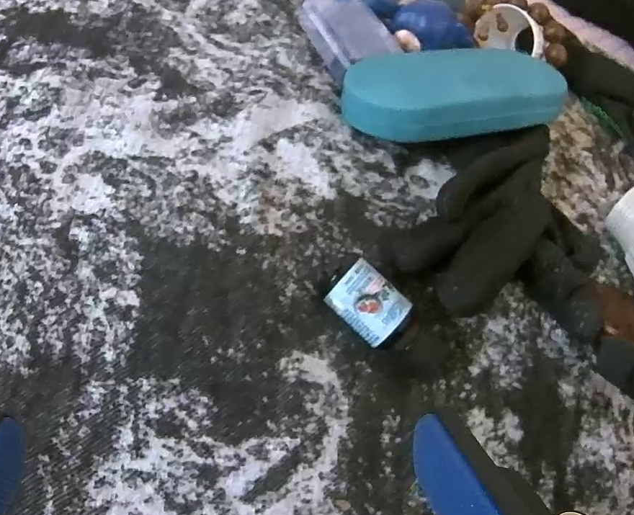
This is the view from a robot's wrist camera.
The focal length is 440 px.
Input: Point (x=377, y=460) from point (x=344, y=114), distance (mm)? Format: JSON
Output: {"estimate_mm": 191}
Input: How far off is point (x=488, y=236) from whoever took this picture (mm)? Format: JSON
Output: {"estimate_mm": 239}
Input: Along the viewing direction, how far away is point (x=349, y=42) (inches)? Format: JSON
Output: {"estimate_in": 11.5}
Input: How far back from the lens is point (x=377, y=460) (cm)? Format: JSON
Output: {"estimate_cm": 19.4}
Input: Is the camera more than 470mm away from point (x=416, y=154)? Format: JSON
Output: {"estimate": false}
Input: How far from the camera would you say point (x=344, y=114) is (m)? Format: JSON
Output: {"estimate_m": 0.277}
